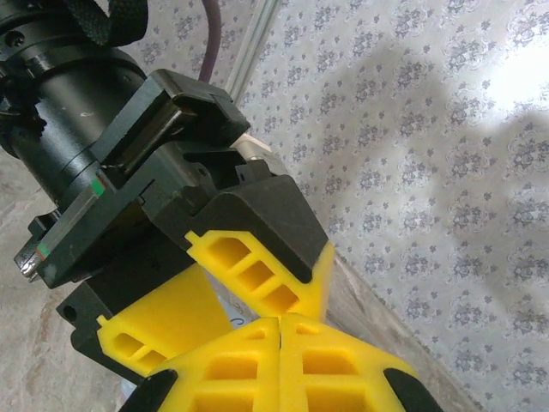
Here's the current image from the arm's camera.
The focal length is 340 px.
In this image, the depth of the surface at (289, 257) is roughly 10 cm.
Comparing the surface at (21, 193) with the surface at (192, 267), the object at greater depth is the surface at (21, 193).
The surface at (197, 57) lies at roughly 76 cm from the camera.
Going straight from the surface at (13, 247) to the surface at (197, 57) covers 54 cm.
